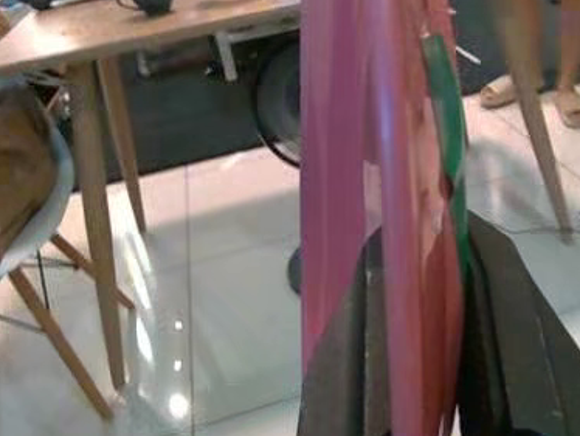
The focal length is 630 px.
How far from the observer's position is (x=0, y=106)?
1.137m

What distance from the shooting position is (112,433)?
1299mm

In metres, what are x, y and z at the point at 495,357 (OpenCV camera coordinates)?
(0.024, 0.016, 0.073)

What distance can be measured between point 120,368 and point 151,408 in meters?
0.117

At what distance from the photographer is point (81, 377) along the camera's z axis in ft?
4.276

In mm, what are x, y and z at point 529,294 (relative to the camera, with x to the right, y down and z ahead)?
(32, 10, 81)

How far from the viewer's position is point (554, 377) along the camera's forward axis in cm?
7.0

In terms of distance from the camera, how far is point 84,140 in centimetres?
118.0

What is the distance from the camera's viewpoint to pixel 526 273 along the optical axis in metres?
0.085

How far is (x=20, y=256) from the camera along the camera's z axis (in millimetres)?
1049

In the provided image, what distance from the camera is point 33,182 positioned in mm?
1146

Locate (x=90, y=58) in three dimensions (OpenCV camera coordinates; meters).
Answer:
(-0.331, -0.268, 1.062)

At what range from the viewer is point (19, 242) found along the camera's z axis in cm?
107.1
